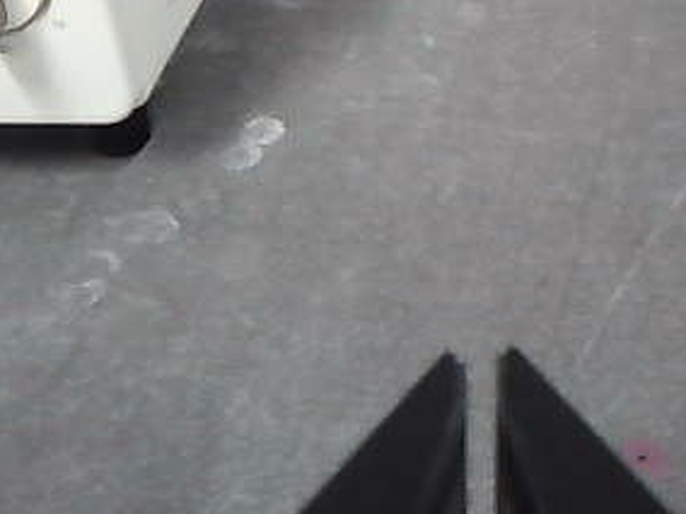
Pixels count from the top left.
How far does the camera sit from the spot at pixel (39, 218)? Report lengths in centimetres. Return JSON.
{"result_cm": 34.6}

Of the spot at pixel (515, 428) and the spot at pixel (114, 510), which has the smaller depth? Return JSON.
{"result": "spot at pixel (515, 428)"}

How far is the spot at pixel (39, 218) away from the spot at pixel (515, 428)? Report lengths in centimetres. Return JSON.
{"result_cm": 26.9}

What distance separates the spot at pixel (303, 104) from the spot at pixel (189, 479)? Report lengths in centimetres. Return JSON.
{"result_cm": 15.7}

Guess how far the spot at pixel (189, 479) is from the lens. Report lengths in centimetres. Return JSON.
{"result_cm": 26.6}

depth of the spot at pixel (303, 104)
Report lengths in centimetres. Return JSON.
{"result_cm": 38.2}

